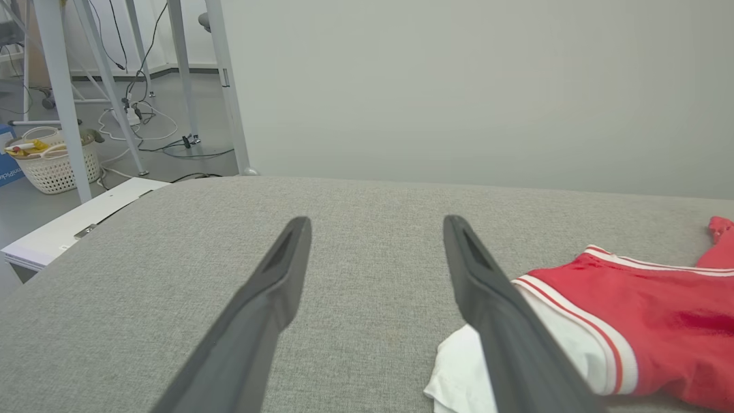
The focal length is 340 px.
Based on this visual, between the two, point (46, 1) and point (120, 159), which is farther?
point (120, 159)

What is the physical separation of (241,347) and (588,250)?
1.025 ft

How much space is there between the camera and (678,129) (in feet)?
1.906

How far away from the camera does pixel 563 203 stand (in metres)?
0.401

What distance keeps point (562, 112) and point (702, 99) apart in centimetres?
23.2

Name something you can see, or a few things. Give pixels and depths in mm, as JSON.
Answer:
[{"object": "white lattice basket", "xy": [60, 170], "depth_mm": 1082}, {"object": "floor among pale table legs", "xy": [166, 106], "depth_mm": 2065}]

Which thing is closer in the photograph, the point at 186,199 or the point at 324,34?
the point at 186,199

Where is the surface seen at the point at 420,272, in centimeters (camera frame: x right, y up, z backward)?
(4.6, -5.7, -28.4)

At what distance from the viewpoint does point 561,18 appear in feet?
1.679

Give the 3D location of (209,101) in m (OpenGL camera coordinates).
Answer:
(-1.048, 0.699, -2.181)

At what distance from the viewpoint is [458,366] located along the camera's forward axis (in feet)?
0.676

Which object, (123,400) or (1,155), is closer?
(123,400)

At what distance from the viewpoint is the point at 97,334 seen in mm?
235

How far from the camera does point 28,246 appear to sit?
62.0 centimetres

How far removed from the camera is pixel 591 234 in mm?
336

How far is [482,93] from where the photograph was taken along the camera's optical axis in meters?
0.589

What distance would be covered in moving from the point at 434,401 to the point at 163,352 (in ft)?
0.597

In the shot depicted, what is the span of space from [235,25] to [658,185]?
855 millimetres
